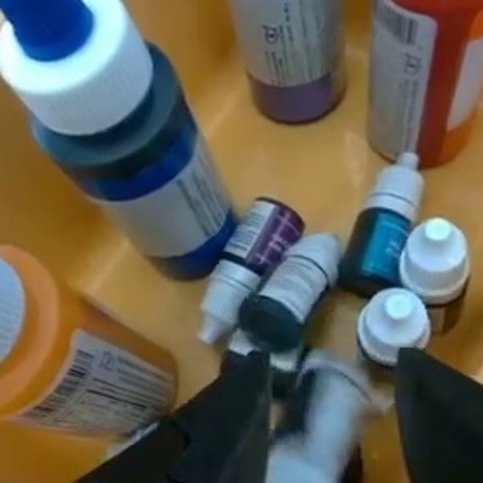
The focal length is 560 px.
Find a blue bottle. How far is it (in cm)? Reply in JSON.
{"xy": [124, 132], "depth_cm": 11.9}
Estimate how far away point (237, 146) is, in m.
0.20
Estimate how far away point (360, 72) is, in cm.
20.7
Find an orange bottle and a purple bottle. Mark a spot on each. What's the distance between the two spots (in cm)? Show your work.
Orange bottle: at (9, 350), depth ≈ 10.1 cm
Purple bottle: at (282, 37), depth ≈ 16.0 cm
Gap across the image ≈ 9.6 cm
Depth gap = 16.0 - 10.1 = 5.9 cm
Total distance = √(gap across the image² + depth gap²) = √(9.6² + 5.9²) = 11.3 cm
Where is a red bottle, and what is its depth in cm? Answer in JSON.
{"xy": [435, 52], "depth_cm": 14.1}
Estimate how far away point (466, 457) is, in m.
0.07
